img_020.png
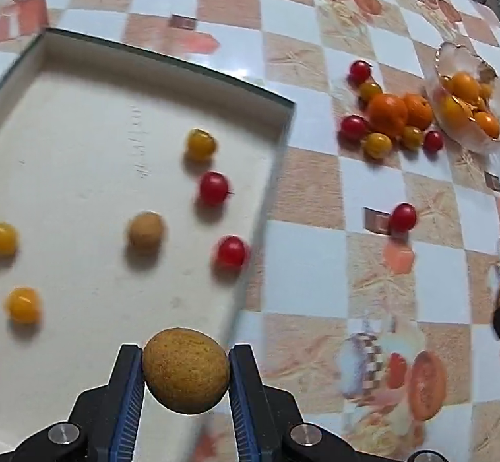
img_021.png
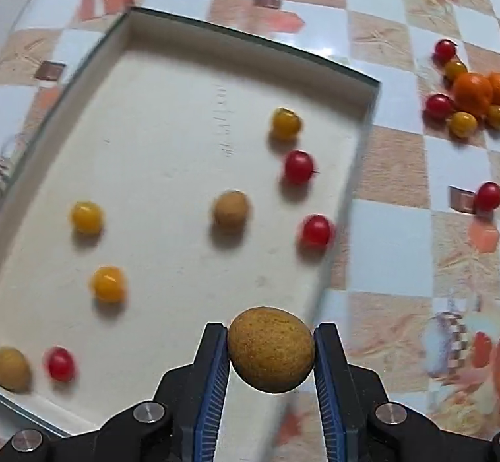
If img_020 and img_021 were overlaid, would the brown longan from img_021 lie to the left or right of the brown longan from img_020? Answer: right
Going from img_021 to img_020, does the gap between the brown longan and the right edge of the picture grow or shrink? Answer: grow
